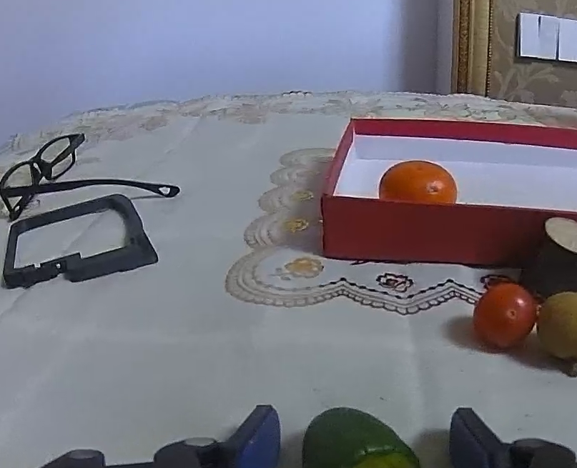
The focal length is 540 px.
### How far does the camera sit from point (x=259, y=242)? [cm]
About 29.8 centimeters.

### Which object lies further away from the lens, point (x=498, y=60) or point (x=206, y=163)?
Point (x=498, y=60).

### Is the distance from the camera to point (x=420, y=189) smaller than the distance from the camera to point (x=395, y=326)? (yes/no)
No.

